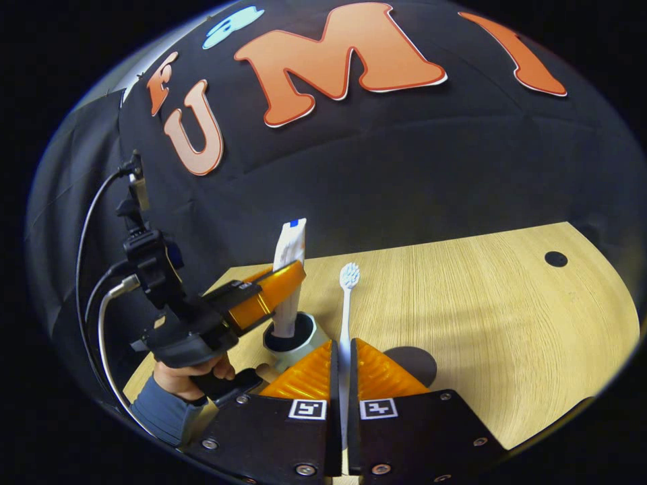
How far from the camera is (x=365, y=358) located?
11.1 cm

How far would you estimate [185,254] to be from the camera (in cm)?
69.0

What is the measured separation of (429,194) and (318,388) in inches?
15.64

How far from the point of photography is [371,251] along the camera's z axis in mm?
509

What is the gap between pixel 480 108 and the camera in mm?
210

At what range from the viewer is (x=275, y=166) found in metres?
0.437

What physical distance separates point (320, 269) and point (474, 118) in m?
0.494

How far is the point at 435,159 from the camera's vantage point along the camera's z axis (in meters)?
0.315

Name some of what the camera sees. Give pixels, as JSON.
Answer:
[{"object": "blue-grey sleeve", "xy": [160, 414]}]

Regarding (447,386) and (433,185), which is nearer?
(447,386)

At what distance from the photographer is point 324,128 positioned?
34.7 cm

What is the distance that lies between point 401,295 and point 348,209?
22.8 cm

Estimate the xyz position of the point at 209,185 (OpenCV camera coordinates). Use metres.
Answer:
(-0.333, -0.187, 0.541)

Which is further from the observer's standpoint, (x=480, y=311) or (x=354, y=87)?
(x=354, y=87)

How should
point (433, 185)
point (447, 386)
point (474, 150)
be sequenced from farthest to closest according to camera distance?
point (433, 185), point (474, 150), point (447, 386)

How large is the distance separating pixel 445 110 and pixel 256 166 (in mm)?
410

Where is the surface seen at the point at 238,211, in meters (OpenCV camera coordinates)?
(-0.235, -0.099, 0.561)

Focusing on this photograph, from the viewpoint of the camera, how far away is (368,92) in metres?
0.271
